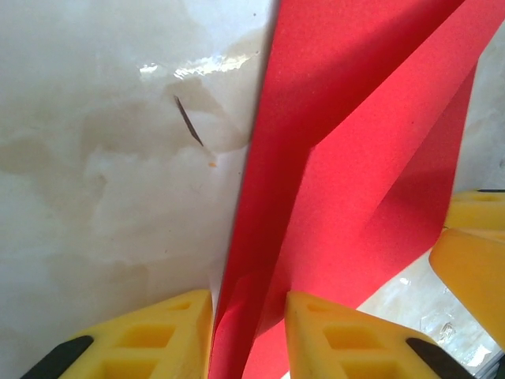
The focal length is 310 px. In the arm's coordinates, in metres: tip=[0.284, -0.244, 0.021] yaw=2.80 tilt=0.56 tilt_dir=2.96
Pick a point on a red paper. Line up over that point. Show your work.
Red paper: pixel (346, 224)
Going straight down, the gripper lands at: (243, 297)
Offset right in the picture ≈ 0.038 m
Offset up in the picture ≈ 0.018 m
Picture right, in the arm's axes = (cos(yaw), sin(yaw)) = (cos(2.80), sin(2.80)) = (-0.942, 0.335)
Picture up, in the arm's axes = (-sin(yaw), cos(yaw)) = (-0.335, -0.942)
Move = offset right × picture right + offset up × picture up = 0.038 × (-0.942, 0.335) + 0.018 × (-0.335, -0.942) = (-0.042, -0.004) m
Goal = tip + move = (0.284, -0.244) + (-0.042, -0.004) = (0.242, -0.248) m
Distance to move = √((-0.042)² + (-0.004)²) = 0.042 m
Lined up before moving (within 0.02 m)? 0.042 ≥ 0.02, so no
